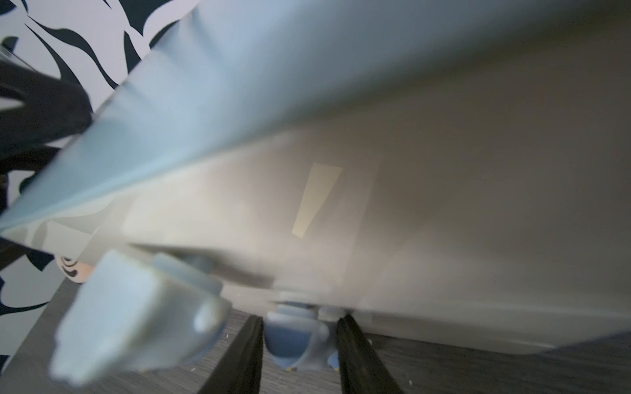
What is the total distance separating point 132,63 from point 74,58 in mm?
139

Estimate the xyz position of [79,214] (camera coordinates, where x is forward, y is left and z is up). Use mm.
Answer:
(55, 56, -4)

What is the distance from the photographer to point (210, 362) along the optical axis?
0.200 metres

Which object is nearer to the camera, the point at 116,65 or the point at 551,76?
the point at 551,76

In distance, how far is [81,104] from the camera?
7.3 centimetres

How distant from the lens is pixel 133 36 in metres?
0.393

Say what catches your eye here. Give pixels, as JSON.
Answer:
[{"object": "pale strip", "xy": [317, 199]}]

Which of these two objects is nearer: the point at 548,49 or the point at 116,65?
the point at 548,49

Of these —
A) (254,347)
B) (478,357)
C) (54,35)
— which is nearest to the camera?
(254,347)

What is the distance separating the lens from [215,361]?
0.647 ft

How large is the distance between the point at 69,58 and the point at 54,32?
4.6 centimetres

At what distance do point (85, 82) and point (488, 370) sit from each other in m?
0.779

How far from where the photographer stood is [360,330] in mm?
81

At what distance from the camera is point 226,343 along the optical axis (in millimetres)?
201

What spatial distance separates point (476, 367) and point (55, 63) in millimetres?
804

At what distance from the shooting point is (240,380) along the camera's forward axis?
6.9 cm

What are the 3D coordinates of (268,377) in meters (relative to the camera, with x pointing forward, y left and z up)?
(0.168, 0.027, -0.127)
